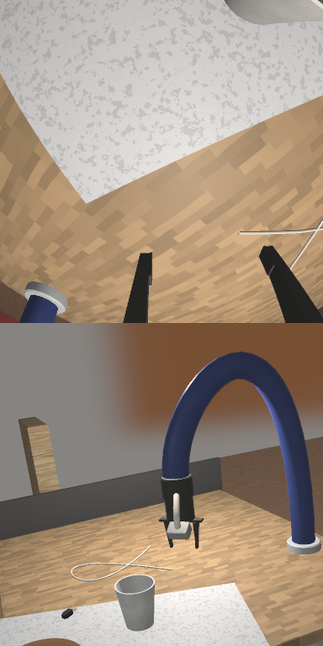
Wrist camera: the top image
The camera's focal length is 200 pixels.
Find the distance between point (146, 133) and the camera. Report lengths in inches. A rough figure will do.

7 in

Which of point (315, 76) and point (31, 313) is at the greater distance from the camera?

point (31, 313)

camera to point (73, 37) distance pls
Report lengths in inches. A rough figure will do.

6 in

